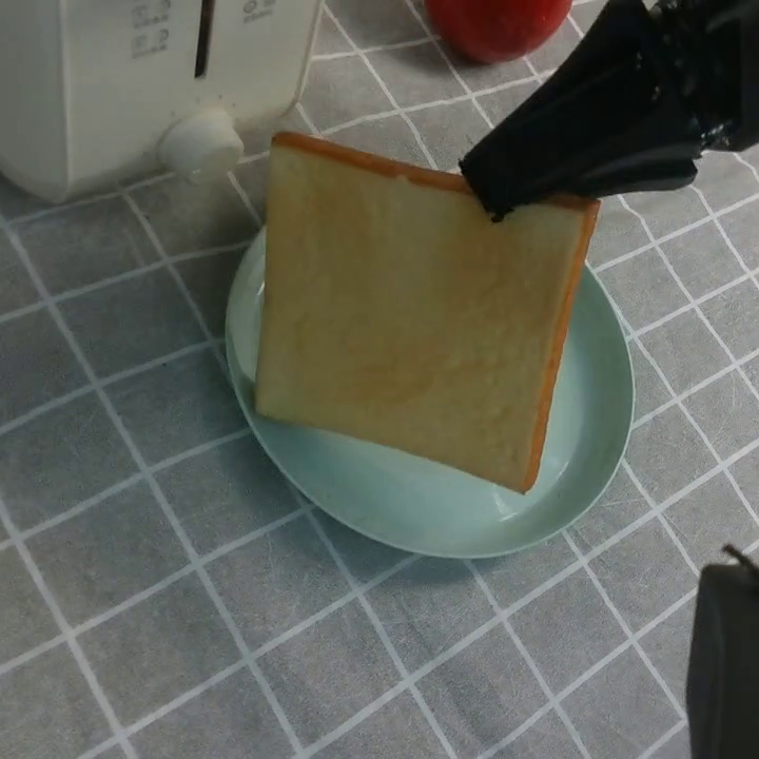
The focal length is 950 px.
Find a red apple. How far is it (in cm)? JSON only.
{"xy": [493, 43], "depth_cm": 48.0}
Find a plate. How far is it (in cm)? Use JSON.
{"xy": [409, 502], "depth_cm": 36.9}
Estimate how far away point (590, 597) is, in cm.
39.3
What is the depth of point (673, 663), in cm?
39.7
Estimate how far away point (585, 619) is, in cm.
38.7
